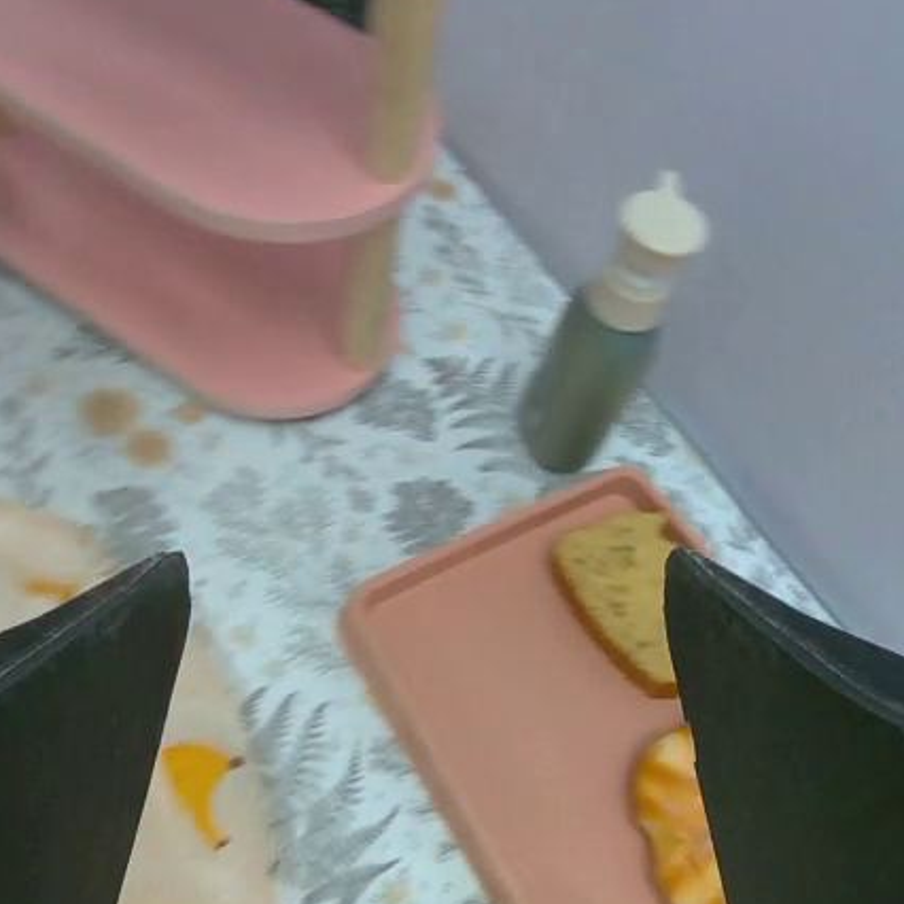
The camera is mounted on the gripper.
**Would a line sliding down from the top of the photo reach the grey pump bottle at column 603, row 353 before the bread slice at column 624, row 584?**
Yes.

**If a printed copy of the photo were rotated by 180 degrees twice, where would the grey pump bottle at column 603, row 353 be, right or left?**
Right.

